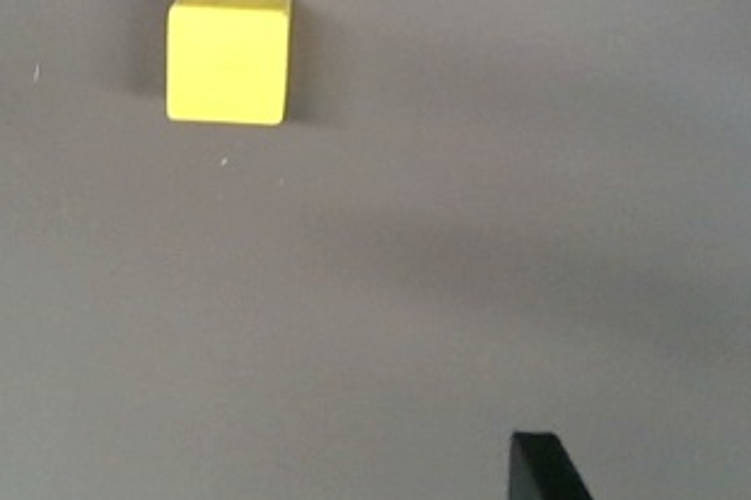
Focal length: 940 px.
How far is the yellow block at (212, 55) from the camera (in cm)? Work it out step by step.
True span: about 4.9 cm
Endpoints: (168, 53), (286, 59)
Apparent span = sqrt((286 - 168)^2 + (59 - 53)^2) = 118 px
Depth = focal length * true span / apparent span = 940 * 4.9 / 118 = 39.0 cm
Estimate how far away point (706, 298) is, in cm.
46.7
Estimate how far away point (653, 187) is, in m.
0.449
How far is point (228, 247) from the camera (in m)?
0.465
